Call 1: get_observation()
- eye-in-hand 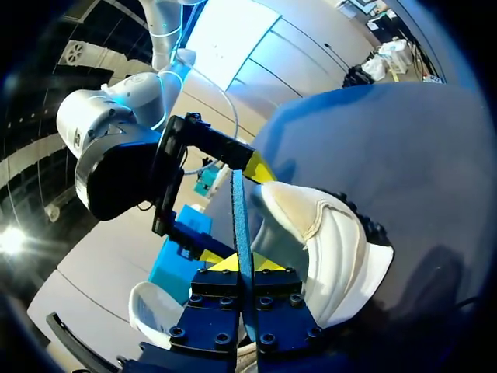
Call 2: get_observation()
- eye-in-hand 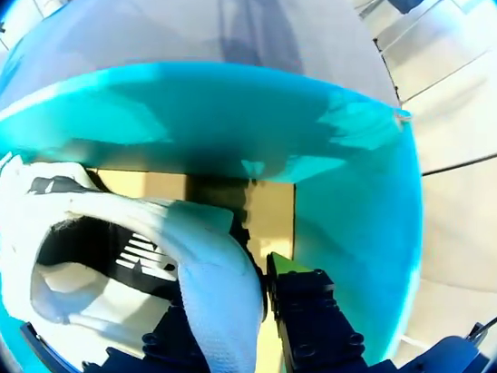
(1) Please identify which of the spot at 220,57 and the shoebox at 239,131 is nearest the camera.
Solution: The shoebox at 239,131
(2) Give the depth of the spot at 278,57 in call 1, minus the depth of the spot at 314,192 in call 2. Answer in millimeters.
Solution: 1330 millimeters
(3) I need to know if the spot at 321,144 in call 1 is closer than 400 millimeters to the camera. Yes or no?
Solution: Yes
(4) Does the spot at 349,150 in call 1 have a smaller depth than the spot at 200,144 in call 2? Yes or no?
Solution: No
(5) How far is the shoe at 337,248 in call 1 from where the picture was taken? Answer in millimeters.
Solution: 80 millimeters
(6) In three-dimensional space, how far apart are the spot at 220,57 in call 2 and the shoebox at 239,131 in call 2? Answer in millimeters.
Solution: 189 millimeters
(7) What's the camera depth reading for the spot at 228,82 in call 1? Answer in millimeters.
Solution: 1415 millimeters
